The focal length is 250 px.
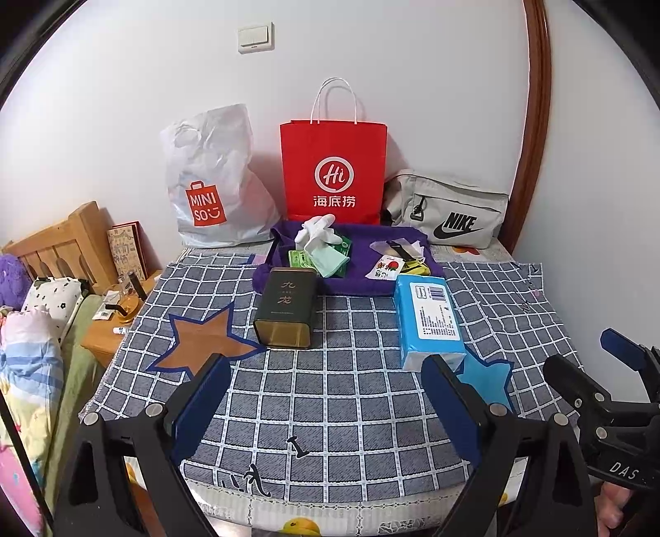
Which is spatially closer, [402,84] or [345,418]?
[345,418]

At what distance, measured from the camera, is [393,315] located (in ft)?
1.383

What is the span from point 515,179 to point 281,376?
2.848 ft

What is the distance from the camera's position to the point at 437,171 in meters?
0.616

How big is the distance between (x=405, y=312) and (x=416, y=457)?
204 millimetres

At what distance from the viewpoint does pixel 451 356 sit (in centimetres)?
30.4

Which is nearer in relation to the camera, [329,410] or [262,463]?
[262,463]

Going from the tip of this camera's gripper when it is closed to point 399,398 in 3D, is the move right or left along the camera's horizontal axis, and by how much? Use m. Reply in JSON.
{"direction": "right", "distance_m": 0.098}

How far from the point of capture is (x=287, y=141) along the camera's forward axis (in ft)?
1.544

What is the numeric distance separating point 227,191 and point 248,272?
173 millimetres

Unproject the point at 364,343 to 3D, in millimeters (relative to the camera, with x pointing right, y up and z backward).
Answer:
(58, -86, -378)

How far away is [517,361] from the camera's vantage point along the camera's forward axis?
331mm

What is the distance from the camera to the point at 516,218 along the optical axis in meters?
0.648

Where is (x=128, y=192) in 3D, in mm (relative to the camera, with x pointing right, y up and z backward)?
(-654, 314, -608)

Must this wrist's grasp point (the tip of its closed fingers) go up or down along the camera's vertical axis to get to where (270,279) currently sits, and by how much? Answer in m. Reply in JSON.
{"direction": "up", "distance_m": 0.046}

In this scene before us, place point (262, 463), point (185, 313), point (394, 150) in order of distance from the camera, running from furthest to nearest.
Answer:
1. point (394, 150)
2. point (185, 313)
3. point (262, 463)

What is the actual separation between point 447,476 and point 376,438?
107 millimetres

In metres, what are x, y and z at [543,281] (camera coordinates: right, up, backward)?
(0.613, 0.017, -0.518)

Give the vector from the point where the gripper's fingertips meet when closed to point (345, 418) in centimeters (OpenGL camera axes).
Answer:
(2.4, -13.0, -15.8)

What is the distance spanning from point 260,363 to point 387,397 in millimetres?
185

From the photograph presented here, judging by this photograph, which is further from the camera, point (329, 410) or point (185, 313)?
point (185, 313)

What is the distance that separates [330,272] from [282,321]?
16.6 cm

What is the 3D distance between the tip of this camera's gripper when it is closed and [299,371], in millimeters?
228

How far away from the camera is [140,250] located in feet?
2.353

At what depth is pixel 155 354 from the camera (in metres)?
0.335

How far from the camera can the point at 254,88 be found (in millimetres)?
465

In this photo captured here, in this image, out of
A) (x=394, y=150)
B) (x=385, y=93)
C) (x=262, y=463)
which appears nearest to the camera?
(x=262, y=463)
